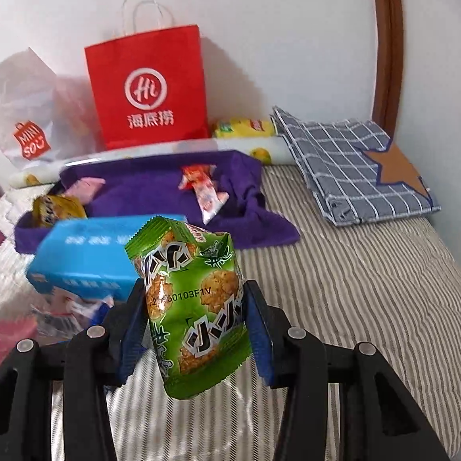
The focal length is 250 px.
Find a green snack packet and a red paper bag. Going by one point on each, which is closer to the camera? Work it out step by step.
Green snack packet: pixel (188, 266), depth ≈ 9.5 cm
Red paper bag: pixel (146, 78), depth ≈ 39.5 cm
Compare the depths: 9.5 < 39.5
Answer: green snack packet
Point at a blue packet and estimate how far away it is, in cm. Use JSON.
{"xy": [82, 257], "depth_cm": 19.8}
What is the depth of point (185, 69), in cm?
37.9
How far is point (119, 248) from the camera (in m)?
0.204
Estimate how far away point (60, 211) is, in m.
0.305
